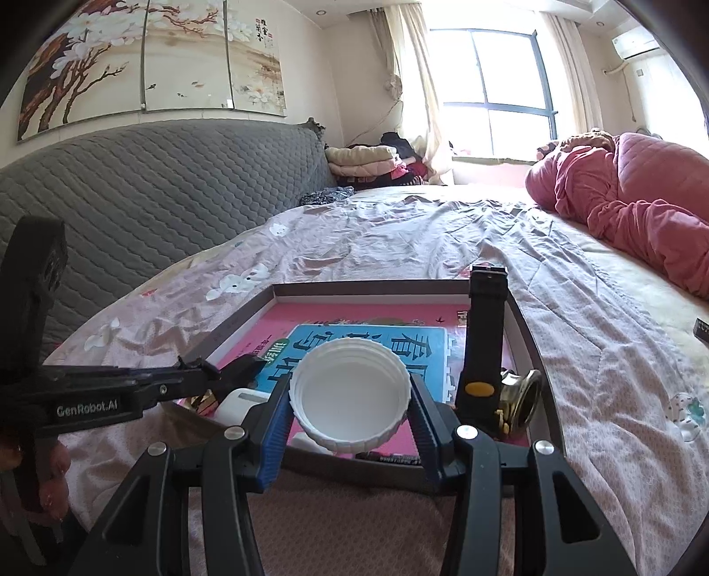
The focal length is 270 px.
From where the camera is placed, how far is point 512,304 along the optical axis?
0.775ft

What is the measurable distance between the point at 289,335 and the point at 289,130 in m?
1.603

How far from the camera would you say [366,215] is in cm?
79.4

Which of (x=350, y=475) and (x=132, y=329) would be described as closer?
(x=350, y=475)

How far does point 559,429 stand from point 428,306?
21.5cm

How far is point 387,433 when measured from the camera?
0.091 m

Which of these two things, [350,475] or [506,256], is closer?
[350,475]

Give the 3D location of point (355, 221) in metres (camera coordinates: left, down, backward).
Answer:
(-0.011, -0.251, -0.743)

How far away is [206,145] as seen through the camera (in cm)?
83.6

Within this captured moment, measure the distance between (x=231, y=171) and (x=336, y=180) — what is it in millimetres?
1040

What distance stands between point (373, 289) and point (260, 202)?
3.433ft

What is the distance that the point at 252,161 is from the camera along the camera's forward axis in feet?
3.573

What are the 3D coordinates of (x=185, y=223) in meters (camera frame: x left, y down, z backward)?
(0.577, -0.300, -0.783)

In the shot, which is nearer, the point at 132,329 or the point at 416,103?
the point at 132,329

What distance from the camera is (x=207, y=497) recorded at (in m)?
0.047

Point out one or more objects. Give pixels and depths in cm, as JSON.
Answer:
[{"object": "grey padded headboard", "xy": [155, 190], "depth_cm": 65.8}, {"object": "watch", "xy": [485, 345], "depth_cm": 12.2}, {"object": "tray", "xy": [376, 290], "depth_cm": 32.9}, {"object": "white jar lid", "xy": [350, 392], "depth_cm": 10.5}]

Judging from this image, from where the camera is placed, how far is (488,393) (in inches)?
4.62

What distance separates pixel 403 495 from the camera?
0.408ft
